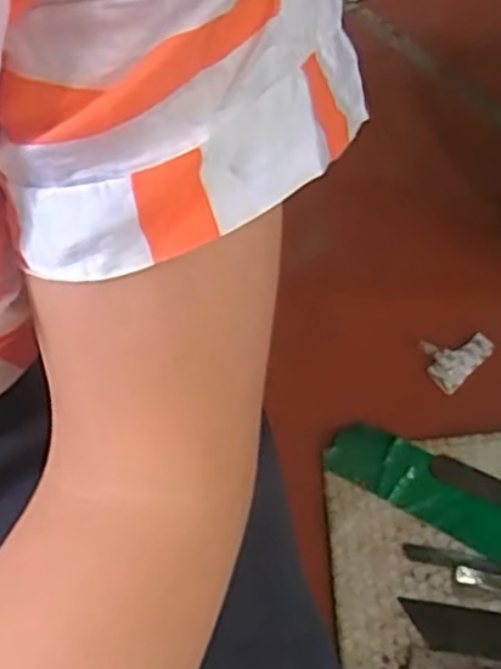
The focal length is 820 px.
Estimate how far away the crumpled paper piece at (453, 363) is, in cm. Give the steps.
Endpoints: (483, 333), (434, 383)
Physical span ~ 5.1 cm
Span in pixels = sqrt((483 - 434)**2 + (383 - 333)**2) = 70 px
Distance = focal length * physical span / span in pixels = 820 * 5.1 / 70 = 59.7 cm
